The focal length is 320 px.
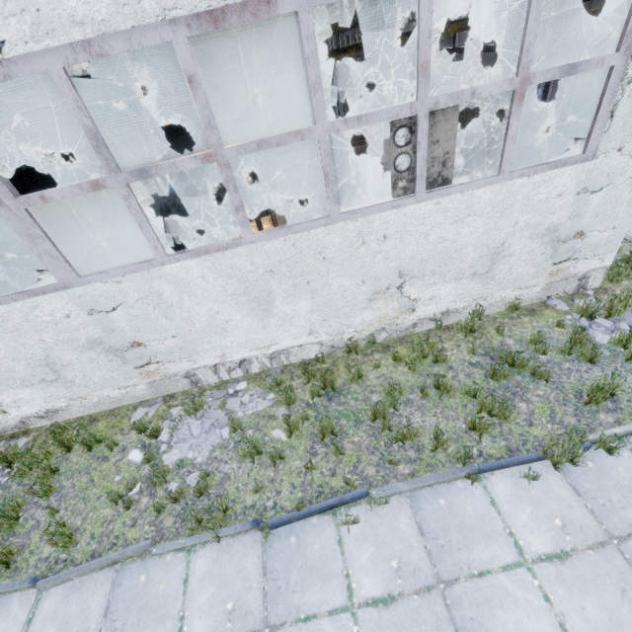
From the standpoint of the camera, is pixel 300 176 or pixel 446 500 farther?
pixel 300 176

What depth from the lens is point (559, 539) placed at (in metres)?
3.63

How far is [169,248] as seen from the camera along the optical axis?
1034cm

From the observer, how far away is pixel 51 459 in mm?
5723

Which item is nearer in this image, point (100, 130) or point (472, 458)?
point (100, 130)

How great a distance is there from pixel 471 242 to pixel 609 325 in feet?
9.85

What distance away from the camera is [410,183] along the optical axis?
4.61 metres

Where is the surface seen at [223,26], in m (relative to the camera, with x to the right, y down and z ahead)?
(-0.95, -2.97, 3.23)

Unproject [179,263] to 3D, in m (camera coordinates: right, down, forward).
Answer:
(-2.04, -0.79, 4.71)

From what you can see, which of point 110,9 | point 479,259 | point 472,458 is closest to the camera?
point 110,9

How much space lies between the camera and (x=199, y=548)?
422 centimetres

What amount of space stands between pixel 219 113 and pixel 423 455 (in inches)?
392

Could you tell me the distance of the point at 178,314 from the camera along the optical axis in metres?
5.27

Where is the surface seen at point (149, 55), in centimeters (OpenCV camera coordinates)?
(-1184, -1851, 2248)

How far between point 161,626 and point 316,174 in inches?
619

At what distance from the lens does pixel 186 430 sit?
552 cm

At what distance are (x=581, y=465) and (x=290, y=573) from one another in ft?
12.8

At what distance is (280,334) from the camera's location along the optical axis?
232 inches

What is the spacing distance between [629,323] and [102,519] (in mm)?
9278

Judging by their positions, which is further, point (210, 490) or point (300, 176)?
point (300, 176)

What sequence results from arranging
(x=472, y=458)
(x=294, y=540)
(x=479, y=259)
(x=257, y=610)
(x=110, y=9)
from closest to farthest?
1. (x=110, y=9)
2. (x=257, y=610)
3. (x=294, y=540)
4. (x=472, y=458)
5. (x=479, y=259)

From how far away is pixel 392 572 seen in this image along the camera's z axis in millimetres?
3680

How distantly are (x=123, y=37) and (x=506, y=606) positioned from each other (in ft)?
23.1
